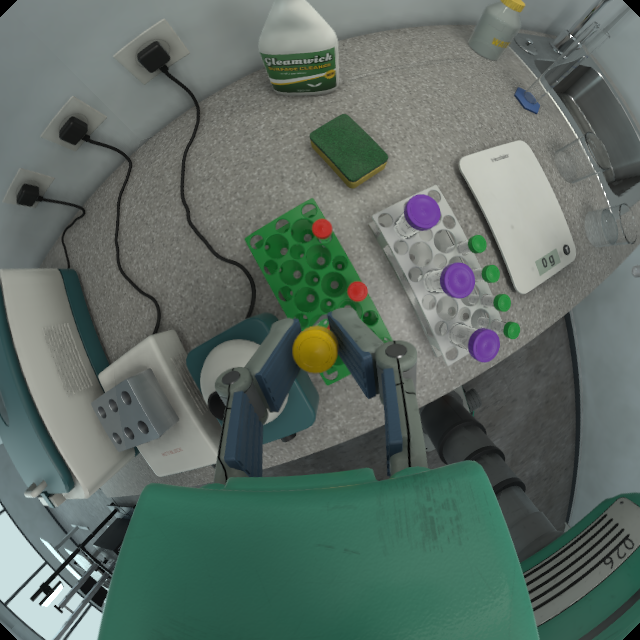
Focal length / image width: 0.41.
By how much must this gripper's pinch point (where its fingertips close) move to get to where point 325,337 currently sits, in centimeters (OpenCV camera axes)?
(0.4, -0.4, -1.4)

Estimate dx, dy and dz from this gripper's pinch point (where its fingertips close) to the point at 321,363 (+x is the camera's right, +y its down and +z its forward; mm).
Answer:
(2, 8, -12)

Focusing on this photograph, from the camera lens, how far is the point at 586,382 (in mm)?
1068

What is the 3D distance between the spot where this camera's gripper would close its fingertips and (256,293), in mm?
249

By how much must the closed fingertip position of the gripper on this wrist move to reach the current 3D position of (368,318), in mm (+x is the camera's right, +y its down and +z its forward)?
(65, -13, 218)

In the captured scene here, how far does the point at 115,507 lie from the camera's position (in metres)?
1.564

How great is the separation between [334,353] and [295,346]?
0.017m

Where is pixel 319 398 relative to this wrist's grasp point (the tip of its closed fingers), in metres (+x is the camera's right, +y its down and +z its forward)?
(0.001, 0.100, 0.241)

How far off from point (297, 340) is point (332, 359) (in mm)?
17

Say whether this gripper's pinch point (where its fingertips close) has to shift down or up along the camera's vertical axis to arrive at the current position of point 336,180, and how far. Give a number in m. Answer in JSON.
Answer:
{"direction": "up", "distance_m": 0.202}

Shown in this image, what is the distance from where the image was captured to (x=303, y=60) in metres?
0.227

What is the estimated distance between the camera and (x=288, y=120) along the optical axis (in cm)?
31.9

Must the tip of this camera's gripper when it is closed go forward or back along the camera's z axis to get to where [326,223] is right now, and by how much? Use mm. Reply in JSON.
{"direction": "forward", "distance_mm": 125}

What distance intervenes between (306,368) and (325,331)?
0.018 m

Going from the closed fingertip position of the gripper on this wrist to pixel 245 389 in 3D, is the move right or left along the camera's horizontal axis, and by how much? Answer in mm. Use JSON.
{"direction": "left", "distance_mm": 26}

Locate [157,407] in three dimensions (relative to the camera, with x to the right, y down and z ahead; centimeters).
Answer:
(-20.6, 11.1, 28.0)

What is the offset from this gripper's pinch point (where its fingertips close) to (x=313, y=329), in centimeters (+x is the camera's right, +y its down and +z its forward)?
(-0.1, -0.7, -1.3)

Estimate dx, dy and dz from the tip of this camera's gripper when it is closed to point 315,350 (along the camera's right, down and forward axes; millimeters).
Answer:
(-1, 2, -13)

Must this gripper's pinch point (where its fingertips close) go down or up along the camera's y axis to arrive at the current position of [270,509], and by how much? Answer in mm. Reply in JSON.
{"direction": "down", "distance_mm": 21}

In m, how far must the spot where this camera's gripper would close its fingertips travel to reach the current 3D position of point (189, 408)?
0.272
